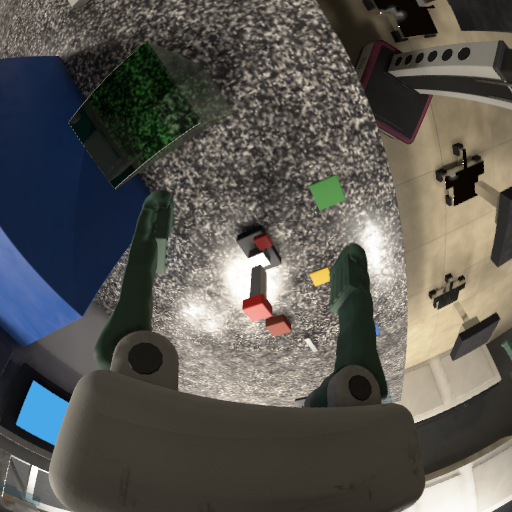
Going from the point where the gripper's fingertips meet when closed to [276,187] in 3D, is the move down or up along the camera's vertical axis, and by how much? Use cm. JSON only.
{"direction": "up", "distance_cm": 12.0}

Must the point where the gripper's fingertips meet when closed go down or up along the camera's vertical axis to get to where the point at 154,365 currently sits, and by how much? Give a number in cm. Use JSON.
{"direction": "down", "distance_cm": 3.9}

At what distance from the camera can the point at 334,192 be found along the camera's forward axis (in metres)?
0.427

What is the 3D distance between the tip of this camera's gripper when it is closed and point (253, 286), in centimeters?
27.7

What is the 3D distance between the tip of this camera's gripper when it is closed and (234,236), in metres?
0.373

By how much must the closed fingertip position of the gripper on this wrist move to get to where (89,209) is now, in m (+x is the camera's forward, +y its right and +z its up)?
(0.148, -0.252, 0.058)

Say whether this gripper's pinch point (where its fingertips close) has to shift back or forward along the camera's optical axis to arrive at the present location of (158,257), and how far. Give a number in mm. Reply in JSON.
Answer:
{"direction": "back", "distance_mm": 37}

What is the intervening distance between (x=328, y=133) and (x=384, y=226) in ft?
0.812

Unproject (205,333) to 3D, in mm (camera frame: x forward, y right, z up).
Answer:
(741, -170, -261)

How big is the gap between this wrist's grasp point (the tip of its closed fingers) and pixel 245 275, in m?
0.442

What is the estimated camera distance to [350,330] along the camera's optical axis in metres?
0.089

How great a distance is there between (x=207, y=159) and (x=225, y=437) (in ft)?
1.421

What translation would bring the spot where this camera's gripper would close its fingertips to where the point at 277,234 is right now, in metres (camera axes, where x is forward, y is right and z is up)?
(0.362, 0.044, 0.034)

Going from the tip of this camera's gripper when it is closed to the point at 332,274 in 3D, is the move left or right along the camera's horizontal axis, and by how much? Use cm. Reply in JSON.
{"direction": "right", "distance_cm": 4.6}

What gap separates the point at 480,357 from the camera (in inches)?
86.49

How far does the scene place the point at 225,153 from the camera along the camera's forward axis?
1.292 ft

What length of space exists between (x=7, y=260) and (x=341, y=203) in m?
0.572

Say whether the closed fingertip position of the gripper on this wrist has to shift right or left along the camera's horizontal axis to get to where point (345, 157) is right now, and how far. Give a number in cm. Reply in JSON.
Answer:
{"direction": "right", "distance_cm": 16.6}

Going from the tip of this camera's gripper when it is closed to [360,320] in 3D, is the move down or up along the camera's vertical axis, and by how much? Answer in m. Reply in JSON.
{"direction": "down", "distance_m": 0.039}

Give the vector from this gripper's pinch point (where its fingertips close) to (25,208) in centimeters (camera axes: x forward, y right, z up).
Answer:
(4.5, -28.4, 4.6)
